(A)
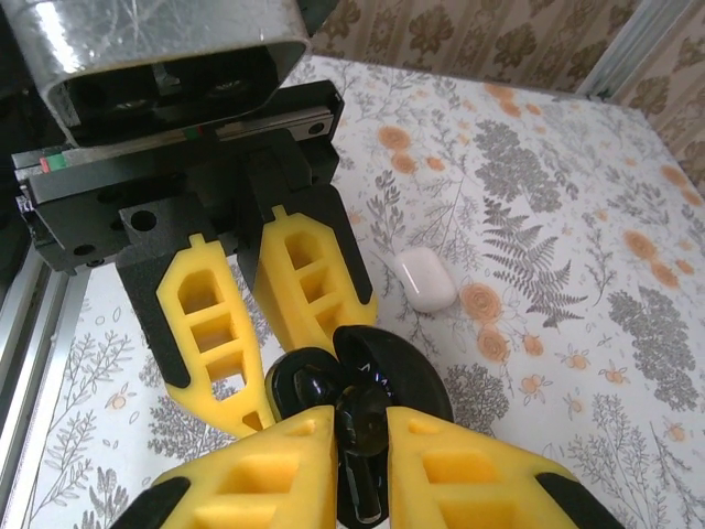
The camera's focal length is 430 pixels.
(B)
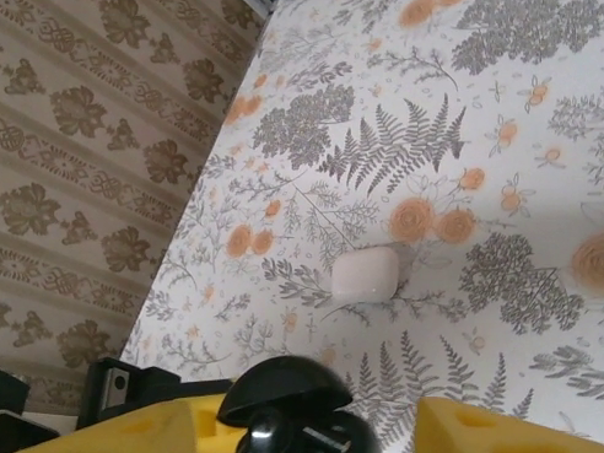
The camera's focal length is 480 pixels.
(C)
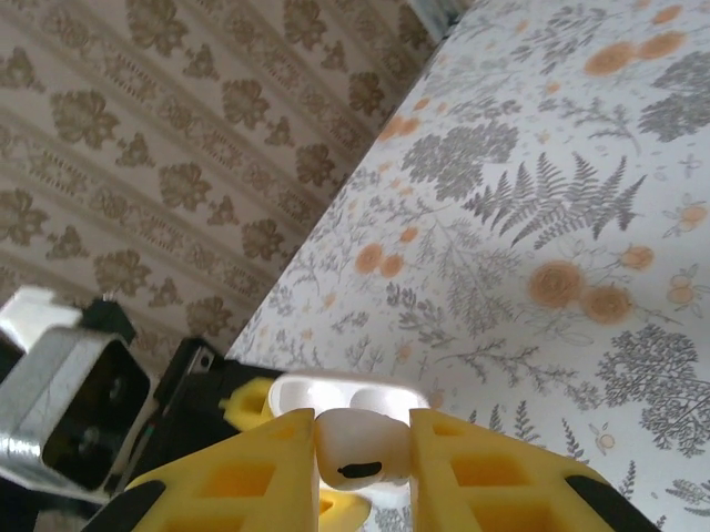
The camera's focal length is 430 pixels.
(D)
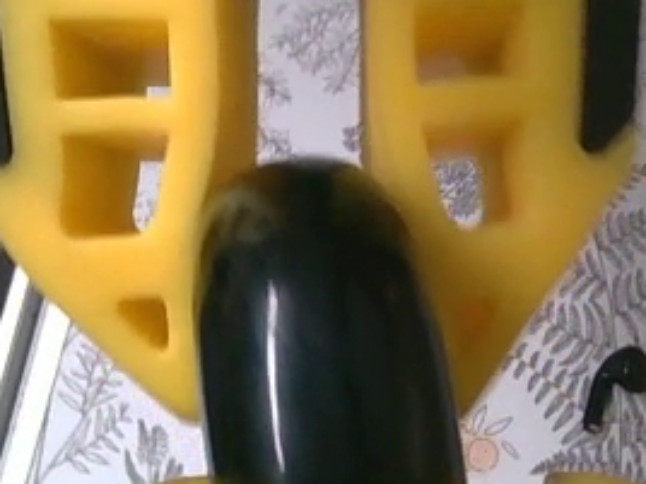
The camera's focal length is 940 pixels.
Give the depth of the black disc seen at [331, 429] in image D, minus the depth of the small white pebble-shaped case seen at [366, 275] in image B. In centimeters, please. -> -30.4 cm
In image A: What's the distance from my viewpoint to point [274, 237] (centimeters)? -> 12.2 cm
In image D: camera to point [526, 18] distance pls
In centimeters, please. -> 8.4 cm
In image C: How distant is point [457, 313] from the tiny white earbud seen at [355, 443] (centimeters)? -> 30.8 cm
